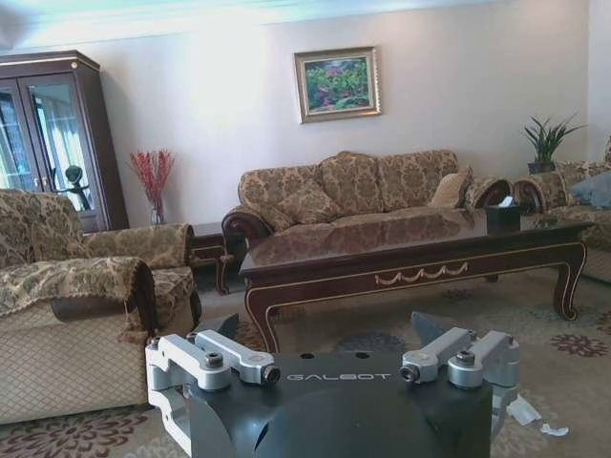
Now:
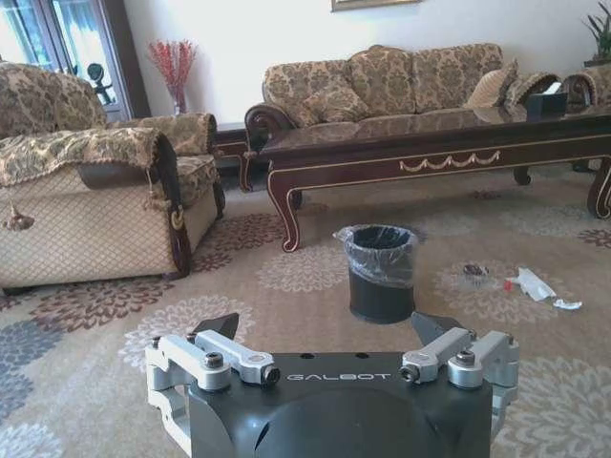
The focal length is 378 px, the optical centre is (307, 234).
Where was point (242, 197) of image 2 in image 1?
[219, 301]
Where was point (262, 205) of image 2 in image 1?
[239, 309]
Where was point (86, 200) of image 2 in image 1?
[56, 330]
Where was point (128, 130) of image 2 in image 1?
[107, 261]
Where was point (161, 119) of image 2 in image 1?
[139, 232]
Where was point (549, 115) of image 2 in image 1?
[507, 229]
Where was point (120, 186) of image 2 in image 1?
[95, 317]
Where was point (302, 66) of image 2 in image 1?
[275, 171]
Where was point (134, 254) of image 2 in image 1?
[104, 385]
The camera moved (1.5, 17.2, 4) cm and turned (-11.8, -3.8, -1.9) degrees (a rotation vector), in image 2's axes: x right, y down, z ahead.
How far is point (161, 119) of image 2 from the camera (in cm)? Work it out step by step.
In image 1: (139, 232)
Lens distortion: small
Corrected for the turn = (139, 232) rotated by (11.8, 3.8, 1.9) degrees = (166, 149)
Shift in y = 149 - 119 = 30 px
Pixels from centre = 149 - 234 = -85 px
Depth = (focal length * move down - pixels from centre * move ahead) / shift = (378 * 17.2 - (-85) * 4) / 30 = (6501.6 - (-340)) / 30 = 6841.6 / 30 = 228.1 cm
